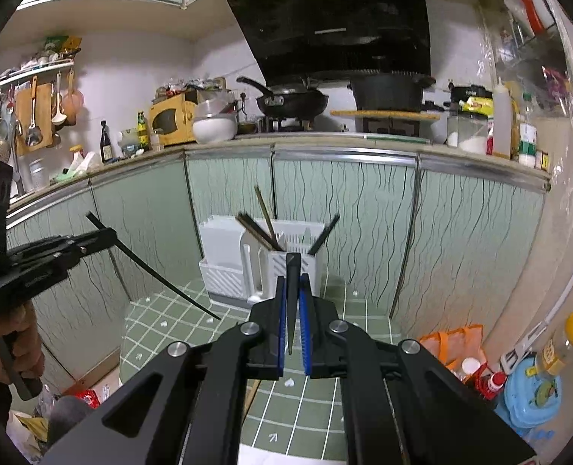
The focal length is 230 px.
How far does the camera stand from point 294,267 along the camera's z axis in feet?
0.38

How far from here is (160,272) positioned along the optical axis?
909mm

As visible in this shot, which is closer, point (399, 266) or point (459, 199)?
point (459, 199)

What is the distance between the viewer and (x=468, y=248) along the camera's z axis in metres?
0.51

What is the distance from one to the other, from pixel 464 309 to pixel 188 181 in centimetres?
120.7

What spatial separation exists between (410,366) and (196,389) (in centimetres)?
7.1

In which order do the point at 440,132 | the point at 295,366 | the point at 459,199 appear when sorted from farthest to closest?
the point at 440,132
the point at 459,199
the point at 295,366

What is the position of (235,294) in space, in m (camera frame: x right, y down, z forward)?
(-0.104, 0.127, 0.458)

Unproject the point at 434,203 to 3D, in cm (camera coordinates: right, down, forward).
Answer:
(39.2, -7.6, 52.7)

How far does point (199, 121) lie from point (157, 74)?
856 mm

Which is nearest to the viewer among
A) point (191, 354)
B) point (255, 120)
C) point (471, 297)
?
point (191, 354)

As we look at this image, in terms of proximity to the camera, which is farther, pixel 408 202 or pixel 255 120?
pixel 255 120

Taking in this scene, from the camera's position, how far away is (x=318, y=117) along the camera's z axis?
3.721ft

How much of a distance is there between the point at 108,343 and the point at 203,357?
1.01 metres

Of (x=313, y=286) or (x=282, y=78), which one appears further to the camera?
(x=282, y=78)

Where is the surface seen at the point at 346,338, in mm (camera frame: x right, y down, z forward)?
(21, 37, 74)

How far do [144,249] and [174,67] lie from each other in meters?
1.31

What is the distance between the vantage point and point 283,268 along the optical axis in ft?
1.29

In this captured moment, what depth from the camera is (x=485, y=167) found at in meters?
0.42

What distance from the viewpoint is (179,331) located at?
1.367 feet

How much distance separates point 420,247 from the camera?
0.59 m

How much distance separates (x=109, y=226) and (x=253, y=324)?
2.808ft

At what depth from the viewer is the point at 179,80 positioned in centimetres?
104.6
